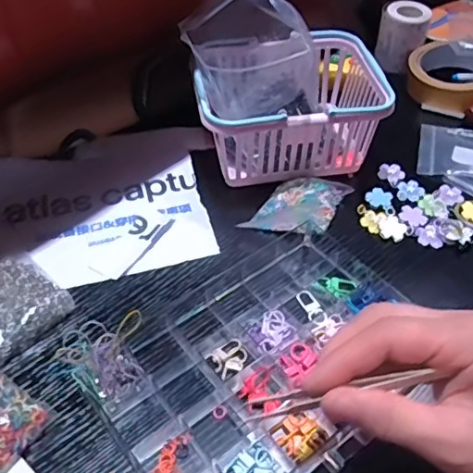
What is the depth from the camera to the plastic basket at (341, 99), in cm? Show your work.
Edge pixels: (197, 106), (395, 106)
Physical span parallel to the image plane ~ 17.8 cm
Span in pixels = 395 - 197 = 198 px
Focal length ~ 550 px
Distance = focal length * physical span / span in pixels = 550 * 17.8 / 198 = 49.4 cm
